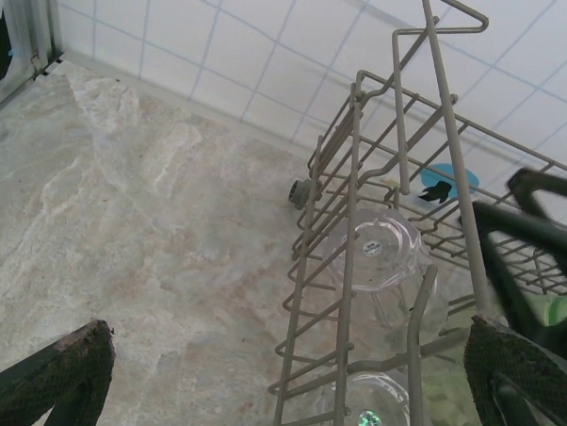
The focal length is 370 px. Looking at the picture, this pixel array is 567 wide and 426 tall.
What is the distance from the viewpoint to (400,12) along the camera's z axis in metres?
0.377

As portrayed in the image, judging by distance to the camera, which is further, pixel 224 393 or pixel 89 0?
pixel 89 0

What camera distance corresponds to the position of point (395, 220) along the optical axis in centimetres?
25.0

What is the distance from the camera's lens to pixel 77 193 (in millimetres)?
347

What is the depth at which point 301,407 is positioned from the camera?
0.966ft

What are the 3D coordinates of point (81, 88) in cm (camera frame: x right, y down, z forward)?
(-23.2, -14.3, 42.1)

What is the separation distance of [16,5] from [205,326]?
1.320 ft

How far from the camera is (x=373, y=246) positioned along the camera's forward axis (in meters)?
0.252

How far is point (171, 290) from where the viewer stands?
1.077 feet

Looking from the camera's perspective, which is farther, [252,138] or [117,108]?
[252,138]

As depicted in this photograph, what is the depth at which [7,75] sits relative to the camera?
44.2 cm

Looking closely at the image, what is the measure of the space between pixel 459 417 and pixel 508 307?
242 mm

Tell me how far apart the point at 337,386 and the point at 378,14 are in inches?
14.38

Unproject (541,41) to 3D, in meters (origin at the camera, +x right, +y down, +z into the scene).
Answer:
(0.266, -0.176, 0.375)

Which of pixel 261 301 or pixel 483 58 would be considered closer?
pixel 261 301

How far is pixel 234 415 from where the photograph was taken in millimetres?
291

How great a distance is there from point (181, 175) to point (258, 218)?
3.77 inches

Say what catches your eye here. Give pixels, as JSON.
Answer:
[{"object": "wires", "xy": [348, 220]}]
